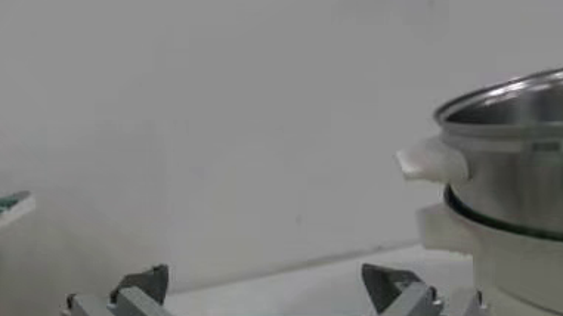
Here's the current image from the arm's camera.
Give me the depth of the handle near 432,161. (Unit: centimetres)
37.0
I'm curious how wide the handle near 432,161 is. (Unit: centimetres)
5.2
